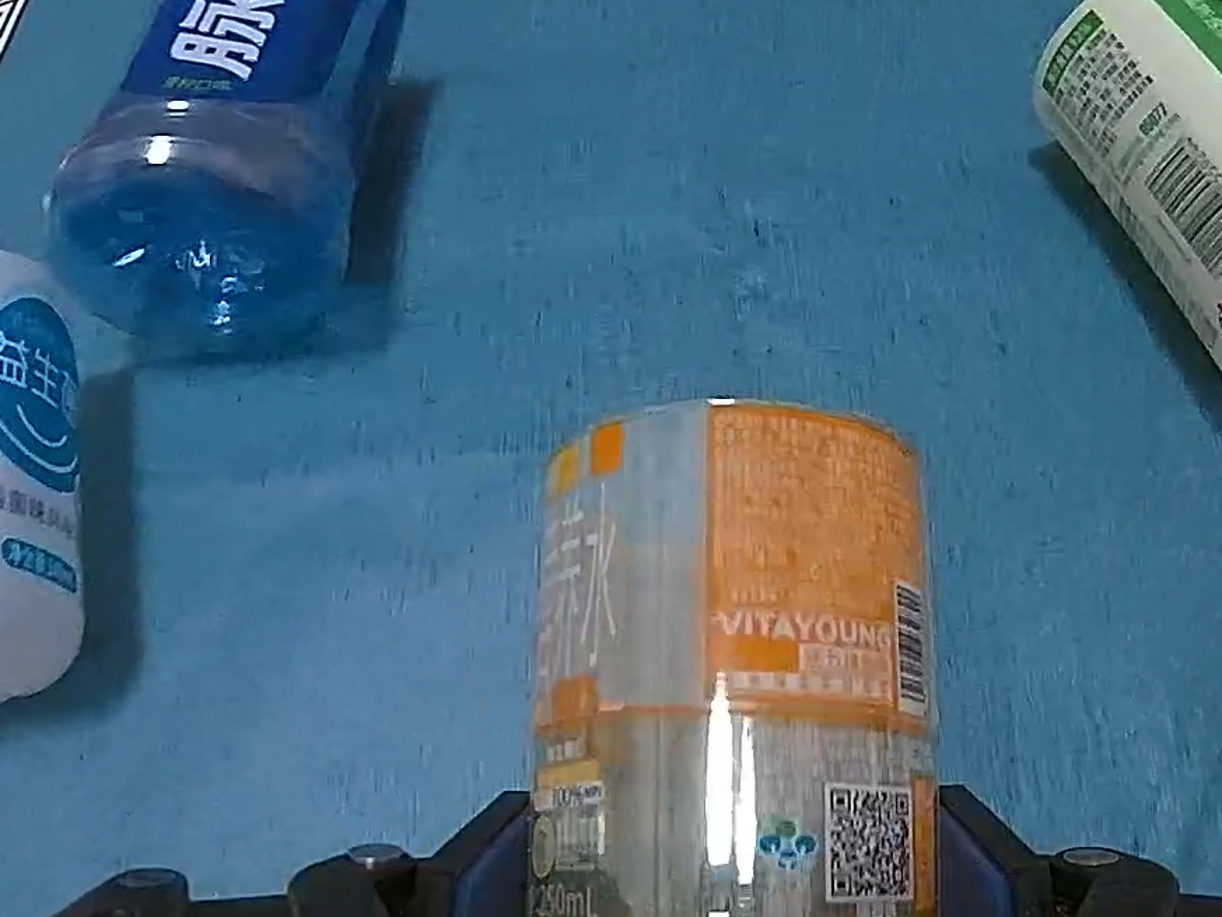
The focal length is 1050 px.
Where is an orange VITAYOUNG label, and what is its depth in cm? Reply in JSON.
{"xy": [813, 611], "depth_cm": 12.7}
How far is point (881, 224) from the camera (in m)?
0.225
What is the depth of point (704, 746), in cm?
12.2
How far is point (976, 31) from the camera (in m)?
0.251
